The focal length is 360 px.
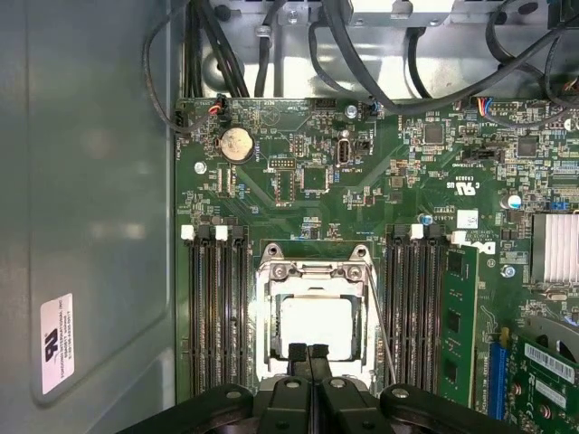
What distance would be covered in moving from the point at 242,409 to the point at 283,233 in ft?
0.441

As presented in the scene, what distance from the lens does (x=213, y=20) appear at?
228mm

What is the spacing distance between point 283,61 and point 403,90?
0.082 meters

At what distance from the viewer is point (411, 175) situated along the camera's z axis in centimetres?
22.4

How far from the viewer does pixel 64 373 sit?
126 mm

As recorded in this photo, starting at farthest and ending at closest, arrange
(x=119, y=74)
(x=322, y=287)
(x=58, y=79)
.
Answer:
(x=322, y=287) → (x=119, y=74) → (x=58, y=79)

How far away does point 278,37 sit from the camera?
9.36 inches

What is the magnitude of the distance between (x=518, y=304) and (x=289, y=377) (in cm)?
18.2

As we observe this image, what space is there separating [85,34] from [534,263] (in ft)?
0.868

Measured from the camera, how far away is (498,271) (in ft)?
0.738

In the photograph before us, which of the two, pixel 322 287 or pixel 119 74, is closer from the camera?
pixel 119 74

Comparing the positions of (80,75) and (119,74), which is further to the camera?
(119,74)

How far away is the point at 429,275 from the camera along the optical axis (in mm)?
223

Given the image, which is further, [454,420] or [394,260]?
[394,260]

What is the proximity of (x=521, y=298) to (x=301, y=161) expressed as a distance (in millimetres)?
164

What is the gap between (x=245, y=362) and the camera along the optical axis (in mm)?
230

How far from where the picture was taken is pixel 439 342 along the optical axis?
8.73 inches

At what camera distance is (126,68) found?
168 mm

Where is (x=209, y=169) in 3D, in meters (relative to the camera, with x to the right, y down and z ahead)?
(-0.049, -0.033, 0.228)

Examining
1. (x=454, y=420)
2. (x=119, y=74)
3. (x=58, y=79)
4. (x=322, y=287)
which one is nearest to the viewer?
(x=454, y=420)

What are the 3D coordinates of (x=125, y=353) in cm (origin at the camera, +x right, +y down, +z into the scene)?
(-7.7, 6.3, 17.0)

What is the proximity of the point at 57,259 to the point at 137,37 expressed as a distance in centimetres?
12.1

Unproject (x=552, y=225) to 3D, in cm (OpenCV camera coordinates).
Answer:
(16.0, 0.3, 21.4)
